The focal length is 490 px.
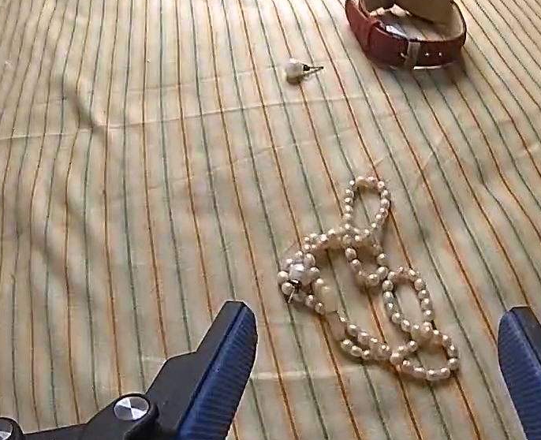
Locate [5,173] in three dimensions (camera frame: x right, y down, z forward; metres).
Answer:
(-0.127, -0.019, 0.206)

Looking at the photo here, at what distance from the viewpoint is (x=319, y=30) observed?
0.785 ft

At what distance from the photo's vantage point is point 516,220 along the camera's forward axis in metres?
0.178

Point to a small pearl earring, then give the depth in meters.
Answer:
(296, 71), 0.221 meters

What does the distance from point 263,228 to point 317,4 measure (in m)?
0.143

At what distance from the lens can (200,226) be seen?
0.618ft

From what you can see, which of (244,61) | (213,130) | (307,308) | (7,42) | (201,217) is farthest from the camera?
(7,42)

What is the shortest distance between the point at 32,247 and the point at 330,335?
12.5 cm

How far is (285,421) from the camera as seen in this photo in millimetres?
148

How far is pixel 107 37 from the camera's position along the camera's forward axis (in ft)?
0.826

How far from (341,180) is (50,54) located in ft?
0.597

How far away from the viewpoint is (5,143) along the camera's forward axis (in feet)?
0.704

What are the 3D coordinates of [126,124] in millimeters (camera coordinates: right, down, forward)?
(-68, -43, 216)

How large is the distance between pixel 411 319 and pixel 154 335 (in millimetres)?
91

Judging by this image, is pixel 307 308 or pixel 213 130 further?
pixel 213 130

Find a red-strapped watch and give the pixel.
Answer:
[408,21]

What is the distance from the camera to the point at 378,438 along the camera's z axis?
0.143 metres

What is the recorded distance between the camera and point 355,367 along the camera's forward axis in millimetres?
155

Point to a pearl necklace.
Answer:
(371, 291)

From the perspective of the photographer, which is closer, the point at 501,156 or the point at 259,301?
the point at 259,301
